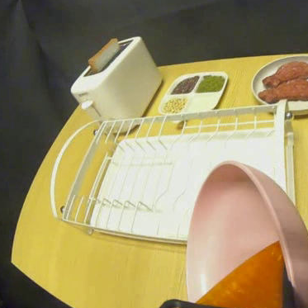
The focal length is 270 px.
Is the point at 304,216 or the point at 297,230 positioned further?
the point at 304,216

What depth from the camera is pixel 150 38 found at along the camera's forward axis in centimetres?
75.9

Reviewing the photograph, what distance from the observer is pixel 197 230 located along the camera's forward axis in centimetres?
24.9

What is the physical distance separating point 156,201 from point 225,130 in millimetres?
194

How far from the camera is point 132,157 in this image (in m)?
0.569

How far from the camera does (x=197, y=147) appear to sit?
0.493m

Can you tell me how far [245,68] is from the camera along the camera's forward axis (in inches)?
23.80

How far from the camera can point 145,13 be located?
69.2 cm

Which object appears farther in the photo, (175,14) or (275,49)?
(175,14)

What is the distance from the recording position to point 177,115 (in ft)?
1.601

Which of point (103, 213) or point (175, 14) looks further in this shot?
point (175, 14)

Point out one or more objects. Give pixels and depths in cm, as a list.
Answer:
- pink plate (238, 221): 21.4 cm
- dish rack (159, 179): 49.3 cm

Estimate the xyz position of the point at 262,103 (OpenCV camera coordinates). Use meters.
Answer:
(0.206, -0.112, 0.480)

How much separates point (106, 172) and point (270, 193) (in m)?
0.483

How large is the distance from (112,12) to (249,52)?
45.5 cm

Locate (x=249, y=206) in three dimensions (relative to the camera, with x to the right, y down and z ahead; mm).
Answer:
(73, 49, 201)

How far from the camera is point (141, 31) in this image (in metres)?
0.747

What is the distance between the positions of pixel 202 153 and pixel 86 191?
0.938 ft
